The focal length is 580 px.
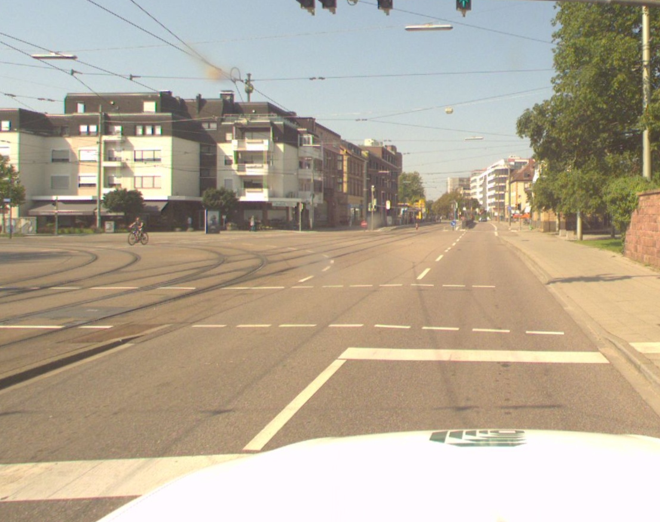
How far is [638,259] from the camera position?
15.4 m

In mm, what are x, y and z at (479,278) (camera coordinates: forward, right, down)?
(13888, 3698, 446)

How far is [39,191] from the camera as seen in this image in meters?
70.4

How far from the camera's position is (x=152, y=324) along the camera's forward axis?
9.68 meters

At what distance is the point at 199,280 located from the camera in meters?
16.3

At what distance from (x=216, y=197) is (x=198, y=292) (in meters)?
53.8

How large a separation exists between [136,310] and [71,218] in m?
62.8

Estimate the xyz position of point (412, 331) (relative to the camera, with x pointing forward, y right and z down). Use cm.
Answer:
(777, 114, 92)

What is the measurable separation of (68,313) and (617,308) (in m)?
9.28

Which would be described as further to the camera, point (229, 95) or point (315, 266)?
point (229, 95)

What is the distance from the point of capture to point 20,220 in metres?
62.7

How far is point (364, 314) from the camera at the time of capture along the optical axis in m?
9.22

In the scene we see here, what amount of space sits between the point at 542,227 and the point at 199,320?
48788 millimetres

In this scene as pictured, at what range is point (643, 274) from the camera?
1266 cm

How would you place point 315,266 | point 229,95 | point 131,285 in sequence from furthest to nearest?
point 229,95, point 315,266, point 131,285

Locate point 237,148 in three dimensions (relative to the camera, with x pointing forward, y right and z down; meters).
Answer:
(69.24, -9.71, -12.69)

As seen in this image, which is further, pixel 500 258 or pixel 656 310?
pixel 500 258

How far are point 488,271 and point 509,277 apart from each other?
1987 millimetres

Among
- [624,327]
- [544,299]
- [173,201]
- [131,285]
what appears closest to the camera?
[624,327]

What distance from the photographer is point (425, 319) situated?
850cm

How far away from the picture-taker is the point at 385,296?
11.0 metres

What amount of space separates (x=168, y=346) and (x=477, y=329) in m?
3.85

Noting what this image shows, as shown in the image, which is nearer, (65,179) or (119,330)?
(119,330)
